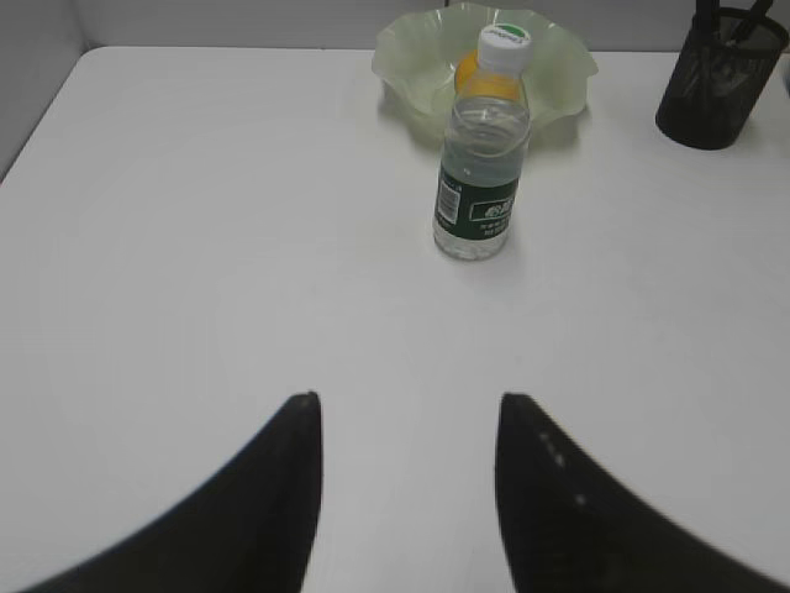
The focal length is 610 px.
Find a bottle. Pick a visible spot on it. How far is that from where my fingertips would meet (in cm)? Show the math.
Where the fingertips would meet: at (409, 454), depth ≈ 12.0 cm
Bottle: at (486, 135), depth ≈ 39.3 cm
Ahead = object depth - fingertip depth = 39.3 - 12.0 = 27.3 cm
Right of the fingertips ≈ 5.7 cm
Down from the fingertips ≈ -12.6 cm
Distance = √(ahead² + right² + down²) = √(27.3² + 5.7² + (-12.6)²) = 30.6 cm
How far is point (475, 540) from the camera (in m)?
0.334
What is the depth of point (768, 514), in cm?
35.0
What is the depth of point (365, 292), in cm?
45.0
